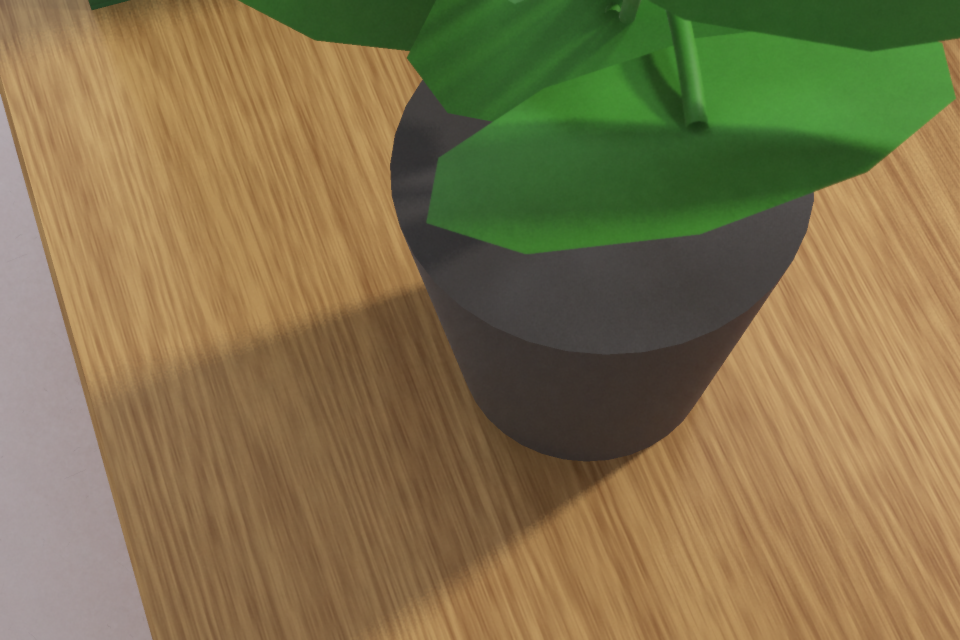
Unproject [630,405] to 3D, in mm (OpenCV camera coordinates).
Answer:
(44, 25, 501)

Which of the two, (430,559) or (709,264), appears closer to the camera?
(709,264)

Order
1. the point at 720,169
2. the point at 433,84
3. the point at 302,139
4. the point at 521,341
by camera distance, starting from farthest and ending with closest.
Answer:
1. the point at 302,139
2. the point at 521,341
3. the point at 433,84
4. the point at 720,169

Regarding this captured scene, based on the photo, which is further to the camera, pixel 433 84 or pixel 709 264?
pixel 709 264

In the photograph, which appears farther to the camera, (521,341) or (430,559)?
(430,559)

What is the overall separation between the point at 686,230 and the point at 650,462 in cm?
29.1

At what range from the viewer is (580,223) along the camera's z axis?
277mm

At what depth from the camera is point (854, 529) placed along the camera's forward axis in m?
0.545

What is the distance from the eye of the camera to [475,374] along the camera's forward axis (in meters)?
0.522

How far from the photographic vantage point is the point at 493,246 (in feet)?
1.546

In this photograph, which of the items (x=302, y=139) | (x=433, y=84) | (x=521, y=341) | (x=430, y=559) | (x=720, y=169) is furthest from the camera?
(x=302, y=139)

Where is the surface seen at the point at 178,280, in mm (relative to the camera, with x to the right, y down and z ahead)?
(-103, -14, 591)

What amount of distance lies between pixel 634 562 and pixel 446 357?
94 mm

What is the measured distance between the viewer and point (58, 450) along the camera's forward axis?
1.229 m

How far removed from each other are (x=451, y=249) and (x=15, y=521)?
2.667 ft

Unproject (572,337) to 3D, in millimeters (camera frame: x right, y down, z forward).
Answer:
(25, 5, 457)

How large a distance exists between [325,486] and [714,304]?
156 mm

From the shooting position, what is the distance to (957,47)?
0.637 m

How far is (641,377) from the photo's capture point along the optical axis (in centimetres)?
47.7

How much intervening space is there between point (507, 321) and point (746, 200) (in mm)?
186

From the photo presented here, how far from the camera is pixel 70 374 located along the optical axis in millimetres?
1258

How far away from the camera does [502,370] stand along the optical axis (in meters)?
0.492

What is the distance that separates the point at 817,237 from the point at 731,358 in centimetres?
5.8
